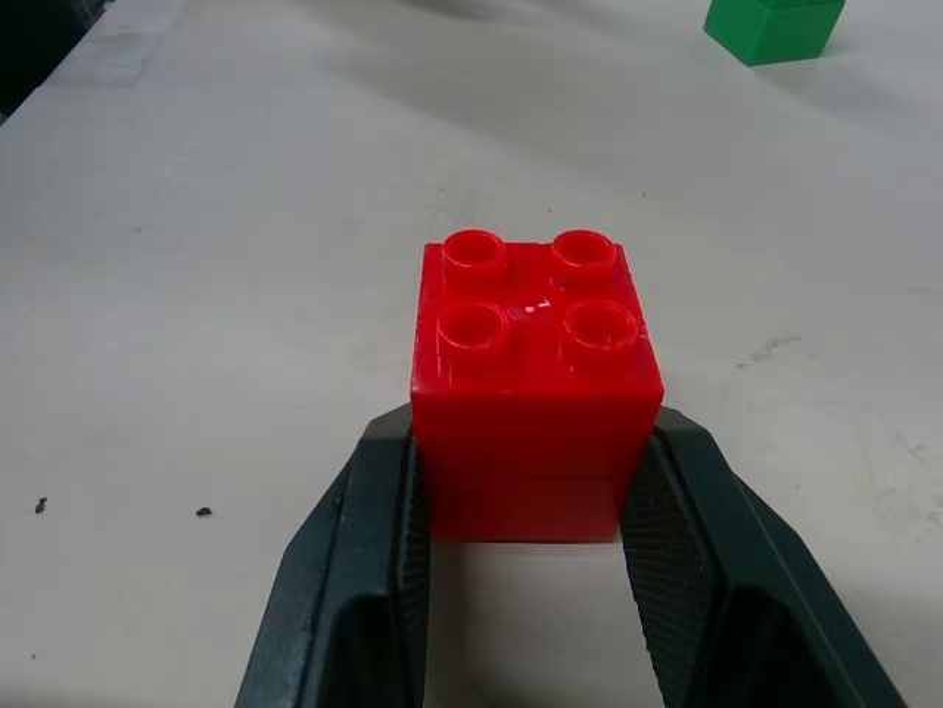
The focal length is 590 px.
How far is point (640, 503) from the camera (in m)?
0.08
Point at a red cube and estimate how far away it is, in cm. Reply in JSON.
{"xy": [538, 390], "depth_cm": 7.0}
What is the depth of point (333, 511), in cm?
6.8
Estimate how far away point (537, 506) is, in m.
0.08
